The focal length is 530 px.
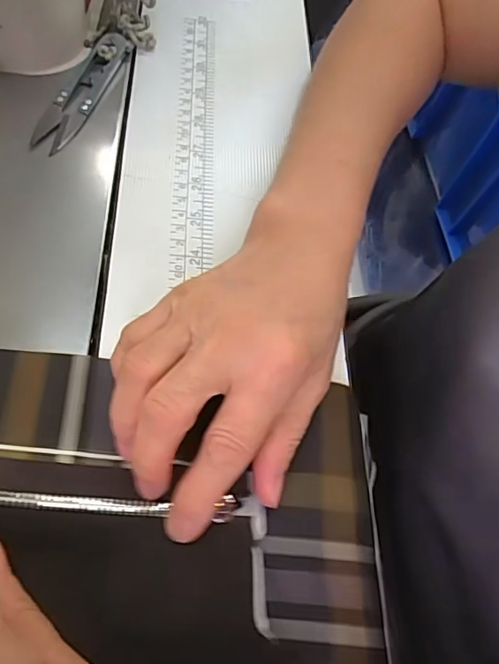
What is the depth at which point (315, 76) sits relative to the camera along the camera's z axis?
0.298 metres

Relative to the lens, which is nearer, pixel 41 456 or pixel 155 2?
pixel 41 456

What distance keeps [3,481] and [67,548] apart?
0.037 metres

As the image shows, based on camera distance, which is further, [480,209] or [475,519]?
[480,209]

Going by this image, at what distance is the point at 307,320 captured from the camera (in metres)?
0.212

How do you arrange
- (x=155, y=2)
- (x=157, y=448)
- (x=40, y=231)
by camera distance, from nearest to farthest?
(x=157, y=448) → (x=40, y=231) → (x=155, y=2)

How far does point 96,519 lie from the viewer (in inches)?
8.07

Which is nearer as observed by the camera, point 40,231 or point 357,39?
point 40,231

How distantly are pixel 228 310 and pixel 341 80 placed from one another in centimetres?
16.0

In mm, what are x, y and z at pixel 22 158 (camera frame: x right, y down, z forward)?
(-127, -98, 278)

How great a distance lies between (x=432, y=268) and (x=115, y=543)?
547mm

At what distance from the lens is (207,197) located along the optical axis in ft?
0.972

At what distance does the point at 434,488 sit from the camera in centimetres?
24.2

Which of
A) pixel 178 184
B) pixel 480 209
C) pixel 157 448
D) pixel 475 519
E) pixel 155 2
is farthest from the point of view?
pixel 480 209

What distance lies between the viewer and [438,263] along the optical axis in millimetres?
667

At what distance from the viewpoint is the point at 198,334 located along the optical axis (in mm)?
204

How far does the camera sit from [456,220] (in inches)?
26.24

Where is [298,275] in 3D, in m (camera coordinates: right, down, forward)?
(0.019, -0.024, 0.227)

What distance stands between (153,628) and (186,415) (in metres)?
0.079

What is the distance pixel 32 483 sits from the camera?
20.3cm

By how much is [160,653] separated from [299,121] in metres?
0.252

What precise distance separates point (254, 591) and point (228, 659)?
0.96 inches

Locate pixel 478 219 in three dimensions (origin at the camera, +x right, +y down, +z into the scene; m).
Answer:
(0.245, -0.127, 0.637)
